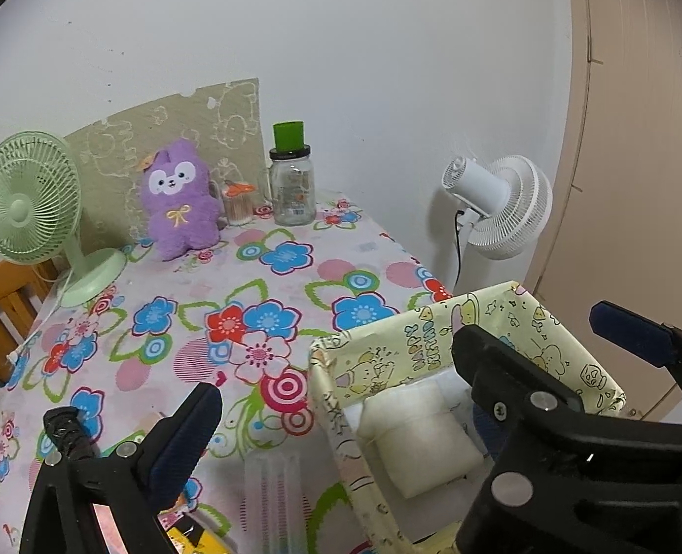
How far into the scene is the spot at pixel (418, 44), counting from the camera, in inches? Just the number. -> 21.9
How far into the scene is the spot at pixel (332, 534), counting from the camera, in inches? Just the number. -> 6.6
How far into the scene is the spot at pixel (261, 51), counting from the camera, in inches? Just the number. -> 18.4
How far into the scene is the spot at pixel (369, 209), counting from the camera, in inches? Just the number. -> 30.5
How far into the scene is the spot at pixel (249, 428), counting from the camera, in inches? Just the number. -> 9.5
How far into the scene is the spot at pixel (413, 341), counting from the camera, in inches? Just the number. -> 8.9
